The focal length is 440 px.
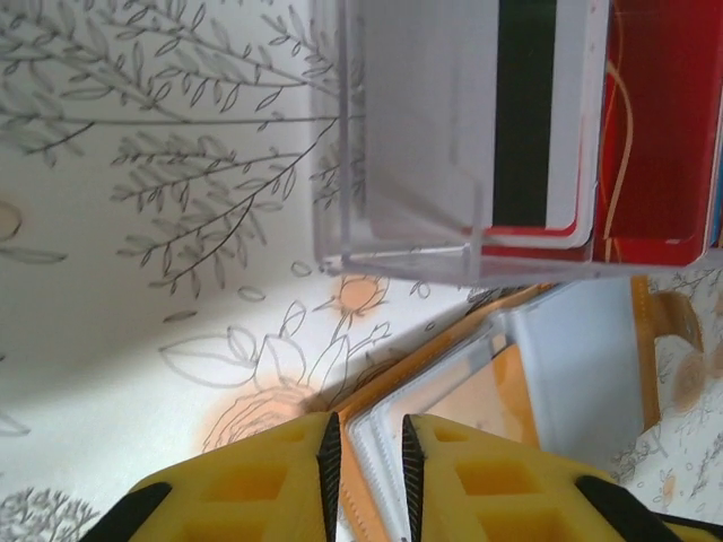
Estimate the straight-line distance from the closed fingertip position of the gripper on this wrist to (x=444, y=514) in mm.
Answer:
40

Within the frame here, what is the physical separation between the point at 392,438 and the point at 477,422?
3.6cm

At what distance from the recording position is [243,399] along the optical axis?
12.4 cm

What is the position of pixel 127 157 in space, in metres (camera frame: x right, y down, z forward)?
(-0.055, -0.027, 0.101)

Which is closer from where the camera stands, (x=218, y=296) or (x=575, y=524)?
(x=575, y=524)

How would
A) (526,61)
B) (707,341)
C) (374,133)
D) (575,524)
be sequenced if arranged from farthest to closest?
1. (707,341)
2. (374,133)
3. (526,61)
4. (575,524)

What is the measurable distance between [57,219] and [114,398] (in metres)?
0.044

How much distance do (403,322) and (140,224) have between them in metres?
0.085

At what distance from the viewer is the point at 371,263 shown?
0.139m

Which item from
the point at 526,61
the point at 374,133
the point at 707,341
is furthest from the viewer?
the point at 707,341

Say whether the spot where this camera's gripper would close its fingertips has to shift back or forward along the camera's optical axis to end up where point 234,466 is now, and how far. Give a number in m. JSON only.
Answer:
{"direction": "back", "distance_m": 0.026}

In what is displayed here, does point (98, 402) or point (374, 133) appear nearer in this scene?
point (98, 402)

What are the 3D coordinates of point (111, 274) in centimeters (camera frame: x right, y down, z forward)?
(-6.0, 0.1, 10.3)

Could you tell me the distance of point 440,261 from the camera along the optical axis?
15.2 centimetres

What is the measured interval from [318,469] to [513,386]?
118 mm

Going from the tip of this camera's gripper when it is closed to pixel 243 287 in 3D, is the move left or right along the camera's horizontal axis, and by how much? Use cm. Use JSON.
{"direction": "left", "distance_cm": 3.5}

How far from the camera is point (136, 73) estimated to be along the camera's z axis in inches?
3.94

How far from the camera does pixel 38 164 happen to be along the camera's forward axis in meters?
0.093

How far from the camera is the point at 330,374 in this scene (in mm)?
137

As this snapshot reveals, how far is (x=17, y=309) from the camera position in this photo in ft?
0.312

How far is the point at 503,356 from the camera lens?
16.0 centimetres

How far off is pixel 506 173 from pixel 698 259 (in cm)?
5.2

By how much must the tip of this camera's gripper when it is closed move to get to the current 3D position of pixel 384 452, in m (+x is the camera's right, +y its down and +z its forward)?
(0.004, 0.023, 0.045)

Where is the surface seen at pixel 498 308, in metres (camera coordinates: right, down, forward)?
(0.050, 0.014, 0.164)

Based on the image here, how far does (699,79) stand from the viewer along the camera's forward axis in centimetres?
9.7

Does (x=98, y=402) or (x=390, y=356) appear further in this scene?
(x=390, y=356)

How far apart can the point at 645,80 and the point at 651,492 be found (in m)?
0.256
